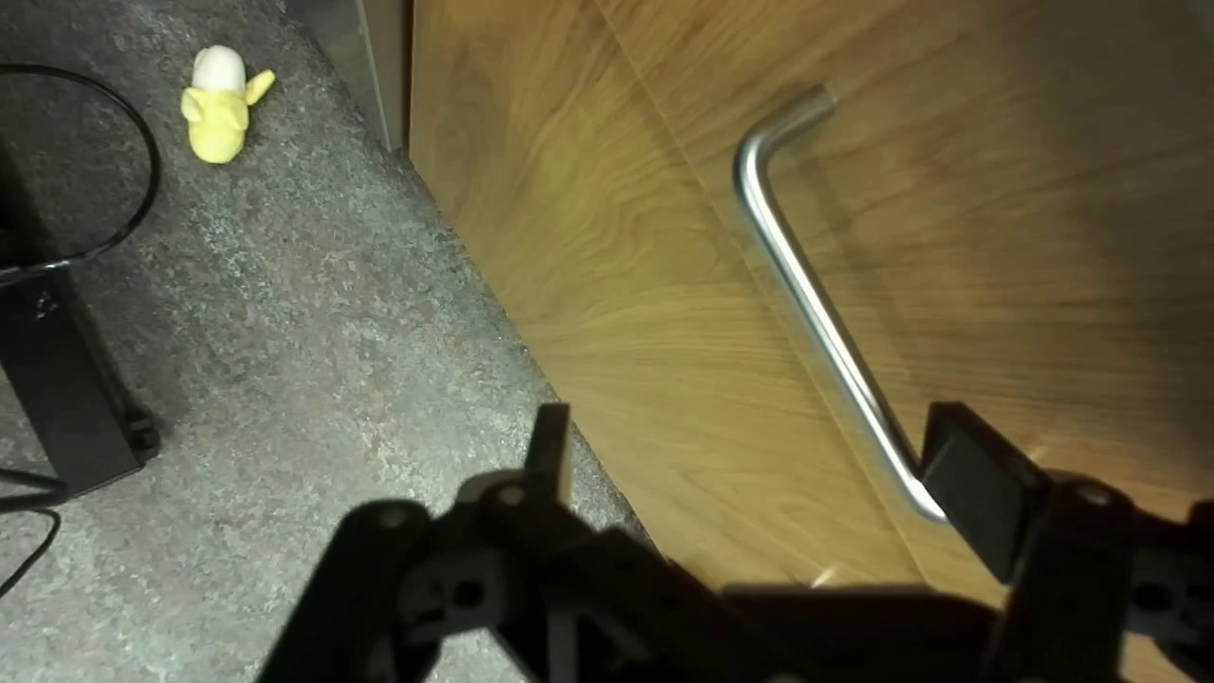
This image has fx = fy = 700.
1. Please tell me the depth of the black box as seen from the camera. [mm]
~653 mm.
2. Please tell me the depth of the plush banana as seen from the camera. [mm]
~719 mm.
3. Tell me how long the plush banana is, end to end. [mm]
~115 mm.
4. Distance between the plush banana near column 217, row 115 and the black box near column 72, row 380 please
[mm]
~295 mm.
